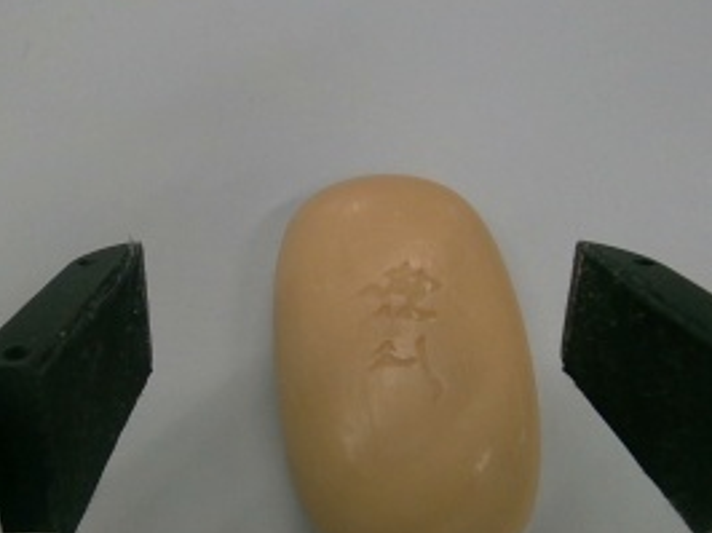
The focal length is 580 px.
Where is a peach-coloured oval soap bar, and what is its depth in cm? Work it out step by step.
Position in the image: (405, 365)
Endpoints: (276, 382), (532, 361)
Span in pixels = √((532 - 276)² + (382 - 361)²) = 257 px
Actual span ≈ 5.6 cm
Distance from the camera = focal length × actual span / span in pixels = 580 × 5.6 / 257 = 12.6 cm
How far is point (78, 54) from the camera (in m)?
0.196
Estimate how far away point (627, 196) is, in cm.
17.0
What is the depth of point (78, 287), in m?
0.082
